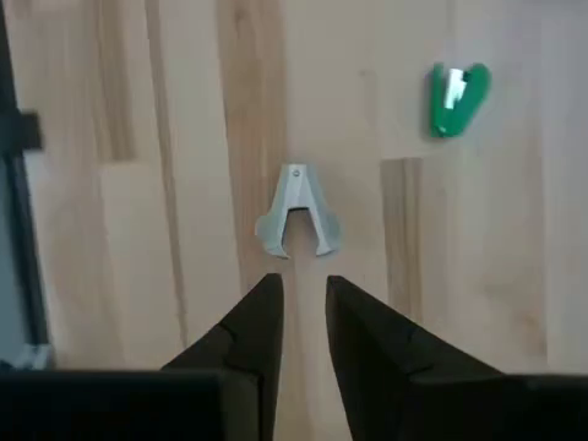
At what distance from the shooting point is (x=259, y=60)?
0.231 m

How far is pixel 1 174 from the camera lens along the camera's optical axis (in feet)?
0.825

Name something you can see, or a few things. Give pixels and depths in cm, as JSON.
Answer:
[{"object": "small green stapler", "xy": [452, 97], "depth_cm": 21.3}]

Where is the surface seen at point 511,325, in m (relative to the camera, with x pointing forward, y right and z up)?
(0.235, 0.124, -0.060)

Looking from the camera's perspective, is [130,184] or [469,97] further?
[130,184]

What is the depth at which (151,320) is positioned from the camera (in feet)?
0.832

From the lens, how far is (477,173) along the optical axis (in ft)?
0.749

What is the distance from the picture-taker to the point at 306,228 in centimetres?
23.9

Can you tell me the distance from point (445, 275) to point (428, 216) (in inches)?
1.40

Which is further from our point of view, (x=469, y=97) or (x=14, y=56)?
(x=14, y=56)

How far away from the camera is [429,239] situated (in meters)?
0.234

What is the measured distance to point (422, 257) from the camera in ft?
0.773

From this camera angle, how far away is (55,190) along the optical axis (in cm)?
25.0

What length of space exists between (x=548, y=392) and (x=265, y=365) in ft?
0.139

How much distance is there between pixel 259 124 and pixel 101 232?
123 mm

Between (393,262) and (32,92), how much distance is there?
0.250 m

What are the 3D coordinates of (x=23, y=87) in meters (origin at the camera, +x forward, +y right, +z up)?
(0.244, -0.174, 0.086)
